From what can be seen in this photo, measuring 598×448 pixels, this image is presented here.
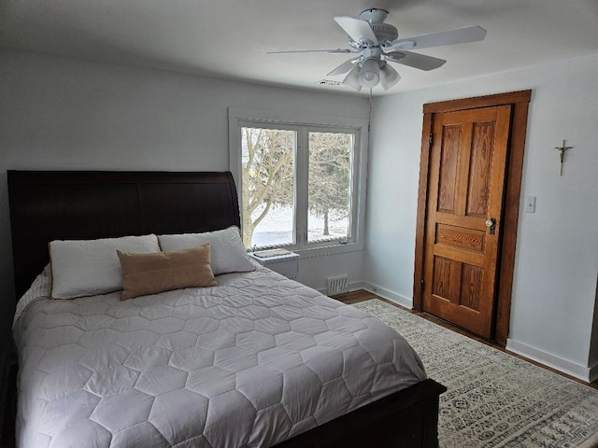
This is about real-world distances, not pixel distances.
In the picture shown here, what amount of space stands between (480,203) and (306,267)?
6.28 ft

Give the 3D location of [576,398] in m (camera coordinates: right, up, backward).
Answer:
(1.88, -1.18, -2.61)

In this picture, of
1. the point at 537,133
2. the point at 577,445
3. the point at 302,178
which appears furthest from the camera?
the point at 302,178

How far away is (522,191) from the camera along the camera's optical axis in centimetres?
320

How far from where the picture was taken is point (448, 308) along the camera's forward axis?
3.88 meters

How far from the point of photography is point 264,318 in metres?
2.11

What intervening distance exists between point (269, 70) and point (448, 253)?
2.42m

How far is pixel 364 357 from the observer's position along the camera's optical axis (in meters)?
1.79

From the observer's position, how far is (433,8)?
189 centimetres

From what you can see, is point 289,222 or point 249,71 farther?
point 289,222

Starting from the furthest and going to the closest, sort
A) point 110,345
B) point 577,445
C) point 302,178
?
point 302,178
point 577,445
point 110,345

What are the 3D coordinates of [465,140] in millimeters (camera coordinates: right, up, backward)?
(1549, 777, -3580)

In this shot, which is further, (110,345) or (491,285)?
(491,285)

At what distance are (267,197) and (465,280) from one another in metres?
2.13

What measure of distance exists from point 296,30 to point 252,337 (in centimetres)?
171

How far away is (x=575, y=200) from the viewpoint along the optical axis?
2.88 metres

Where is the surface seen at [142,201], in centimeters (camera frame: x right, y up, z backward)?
(-128, 19, -315)

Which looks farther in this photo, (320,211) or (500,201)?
(320,211)

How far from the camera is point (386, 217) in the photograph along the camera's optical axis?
4.52 meters

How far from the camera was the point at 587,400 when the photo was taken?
2.58 m

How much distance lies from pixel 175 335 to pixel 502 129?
9.94ft

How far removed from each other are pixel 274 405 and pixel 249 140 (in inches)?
112

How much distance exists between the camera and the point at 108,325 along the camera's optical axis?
79.0 inches
